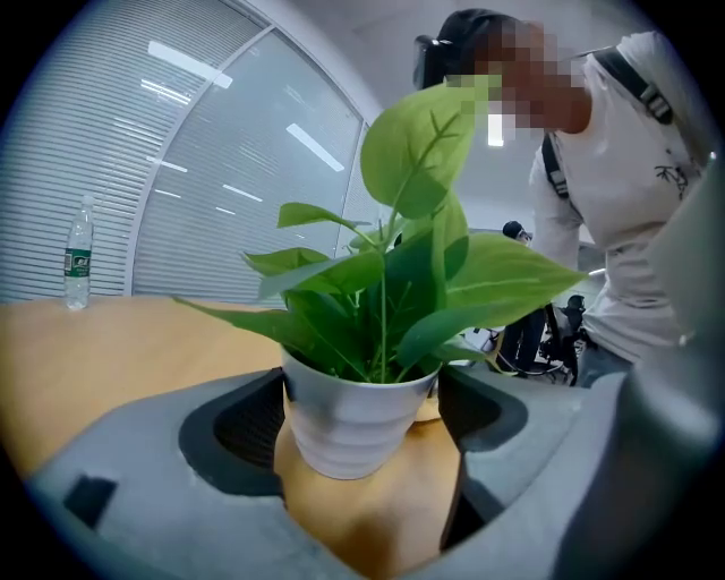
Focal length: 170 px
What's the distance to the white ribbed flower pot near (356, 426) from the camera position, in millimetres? 84 millimetres.
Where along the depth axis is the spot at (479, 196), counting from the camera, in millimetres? 2112 millimetres.
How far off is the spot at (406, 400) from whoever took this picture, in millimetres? 84 millimetres.
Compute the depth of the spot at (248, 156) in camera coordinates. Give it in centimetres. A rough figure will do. 61 centimetres.
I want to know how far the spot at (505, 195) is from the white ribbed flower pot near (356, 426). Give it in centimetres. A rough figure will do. 308 centimetres.
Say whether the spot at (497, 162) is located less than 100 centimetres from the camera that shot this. No.
